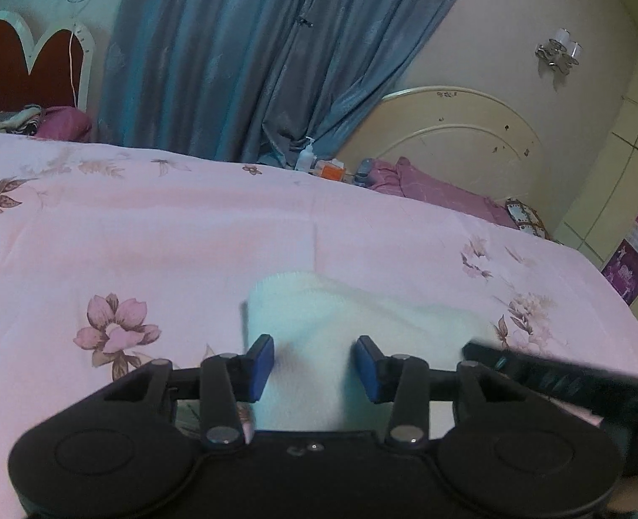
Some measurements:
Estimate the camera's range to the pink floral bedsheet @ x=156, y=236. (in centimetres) I'd say 21.2cm.
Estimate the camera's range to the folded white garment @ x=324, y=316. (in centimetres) I'd say 16.6cm.
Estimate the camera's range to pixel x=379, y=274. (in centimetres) I'd say 27.3cm.
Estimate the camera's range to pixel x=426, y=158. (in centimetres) I'd say 153.4cm.
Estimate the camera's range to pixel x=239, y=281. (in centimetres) I'd say 21.0cm.
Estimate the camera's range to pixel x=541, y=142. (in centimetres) I'd say 155.6cm.
